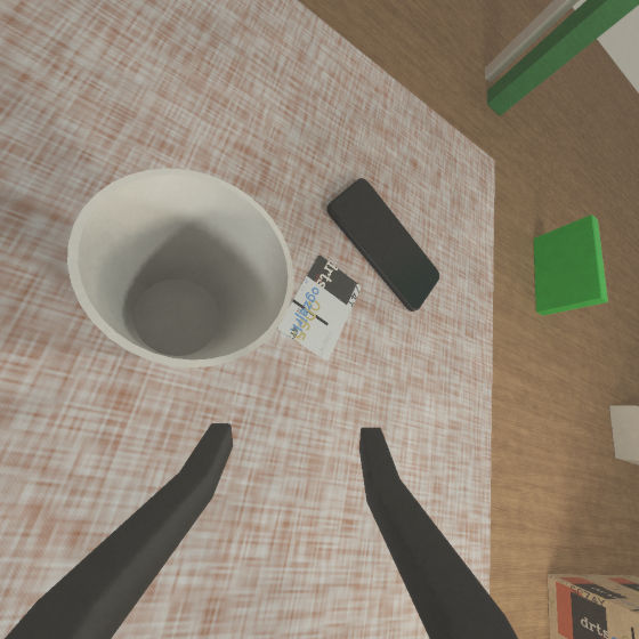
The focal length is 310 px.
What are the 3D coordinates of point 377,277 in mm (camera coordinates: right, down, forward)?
(60, -43, 324)

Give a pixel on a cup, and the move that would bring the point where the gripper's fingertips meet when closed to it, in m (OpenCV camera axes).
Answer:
[180,267], offset (-0.085, -0.082, 0.088)

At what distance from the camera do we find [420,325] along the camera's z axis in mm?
339

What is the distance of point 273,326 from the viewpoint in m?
0.143

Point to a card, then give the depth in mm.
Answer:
(321, 308), 283 mm

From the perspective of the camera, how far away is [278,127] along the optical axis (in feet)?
1.004

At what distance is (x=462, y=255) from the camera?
401 mm

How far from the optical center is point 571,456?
1.505 meters

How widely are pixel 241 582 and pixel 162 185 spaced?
9.70 inches

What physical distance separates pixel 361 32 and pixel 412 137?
1511 millimetres

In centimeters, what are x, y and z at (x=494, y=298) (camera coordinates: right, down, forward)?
(83.6, -10.1, 149.0)

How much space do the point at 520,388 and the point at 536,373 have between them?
0.547ft

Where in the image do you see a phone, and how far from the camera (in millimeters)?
[385, 243], 329 millimeters

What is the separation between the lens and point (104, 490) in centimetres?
18.6

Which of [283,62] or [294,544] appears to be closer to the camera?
[294,544]

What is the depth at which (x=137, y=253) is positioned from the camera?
173 mm

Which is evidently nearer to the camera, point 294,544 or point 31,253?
point 31,253

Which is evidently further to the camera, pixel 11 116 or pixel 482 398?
pixel 482 398

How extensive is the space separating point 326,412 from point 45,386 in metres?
0.190

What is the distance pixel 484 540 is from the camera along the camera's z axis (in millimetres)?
316
